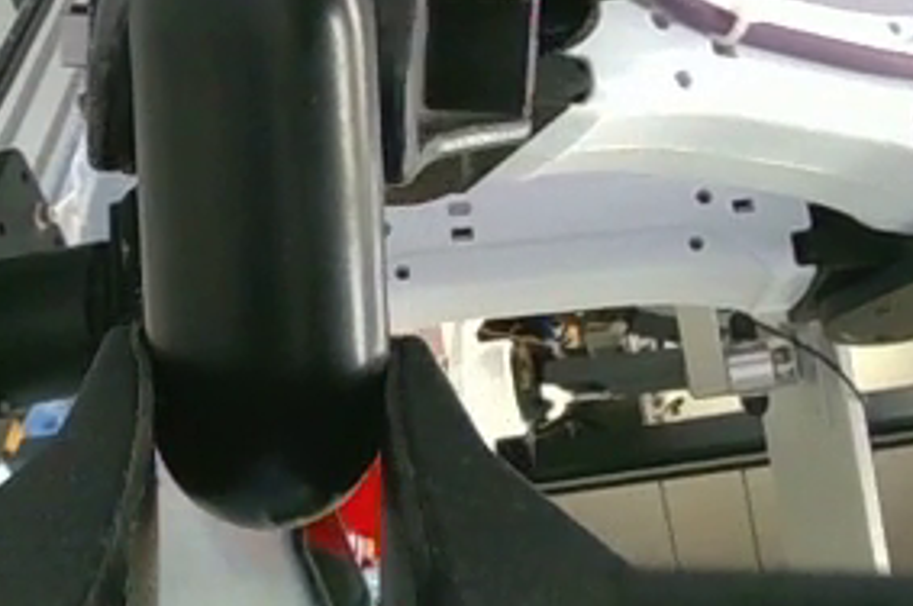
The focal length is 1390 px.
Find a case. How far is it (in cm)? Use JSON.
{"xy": [253, 162], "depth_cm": 12.6}
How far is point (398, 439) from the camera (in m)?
0.116
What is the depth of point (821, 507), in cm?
111.4
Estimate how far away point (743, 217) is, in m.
0.501
